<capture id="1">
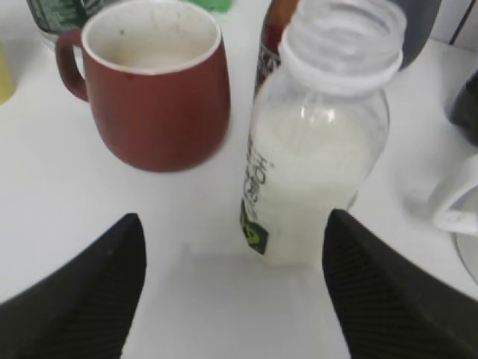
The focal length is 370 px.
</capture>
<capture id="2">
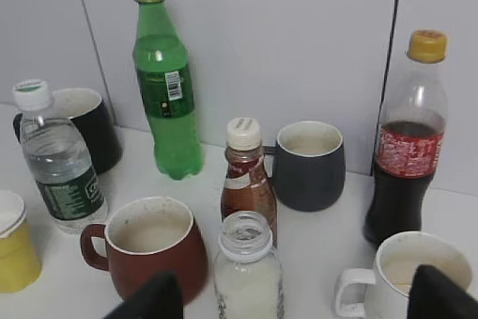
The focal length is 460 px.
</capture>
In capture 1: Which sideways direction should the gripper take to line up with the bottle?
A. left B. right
B
